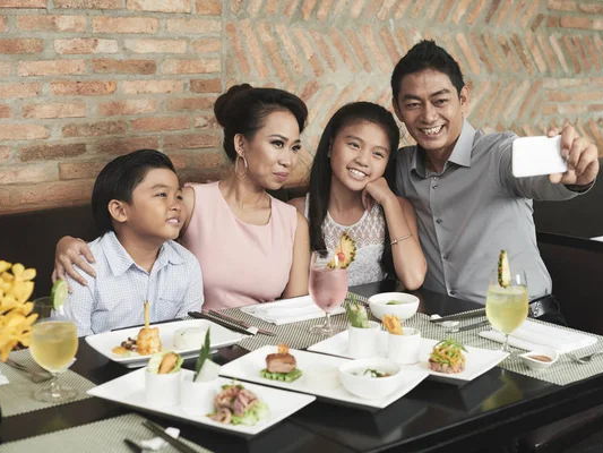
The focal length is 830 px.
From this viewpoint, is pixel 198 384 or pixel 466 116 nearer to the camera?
pixel 198 384

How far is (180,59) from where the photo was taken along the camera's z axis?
324 centimetres

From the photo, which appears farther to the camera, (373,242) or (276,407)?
(373,242)

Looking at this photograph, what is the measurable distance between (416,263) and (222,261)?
63cm

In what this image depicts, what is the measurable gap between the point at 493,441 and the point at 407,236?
1.35 metres

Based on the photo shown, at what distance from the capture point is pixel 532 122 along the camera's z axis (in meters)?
4.65

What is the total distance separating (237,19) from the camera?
340 cm

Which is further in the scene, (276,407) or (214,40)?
(214,40)

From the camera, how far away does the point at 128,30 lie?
3073mm

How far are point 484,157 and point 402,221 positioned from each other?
1.17 ft

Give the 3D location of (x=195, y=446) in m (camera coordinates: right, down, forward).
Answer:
(-0.17, 0.35, 1.32)

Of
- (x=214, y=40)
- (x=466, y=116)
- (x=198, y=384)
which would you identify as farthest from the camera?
(x=466, y=116)

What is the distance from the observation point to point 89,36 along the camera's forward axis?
9.80 feet

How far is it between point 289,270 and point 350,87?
1.35 metres

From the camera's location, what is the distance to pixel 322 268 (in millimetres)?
1958

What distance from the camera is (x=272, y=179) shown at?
9.01 ft

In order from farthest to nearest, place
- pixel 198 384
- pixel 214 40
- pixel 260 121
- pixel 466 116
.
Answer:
1. pixel 466 116
2. pixel 214 40
3. pixel 260 121
4. pixel 198 384

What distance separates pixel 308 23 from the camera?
12.0 feet

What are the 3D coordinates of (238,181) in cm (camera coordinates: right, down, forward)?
(-21, -15, 280)

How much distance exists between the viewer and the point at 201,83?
3310mm

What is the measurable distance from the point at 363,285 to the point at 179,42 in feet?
4.31

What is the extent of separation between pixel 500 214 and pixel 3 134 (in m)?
1.71

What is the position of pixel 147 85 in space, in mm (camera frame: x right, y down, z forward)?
(-583, -534, 3168)
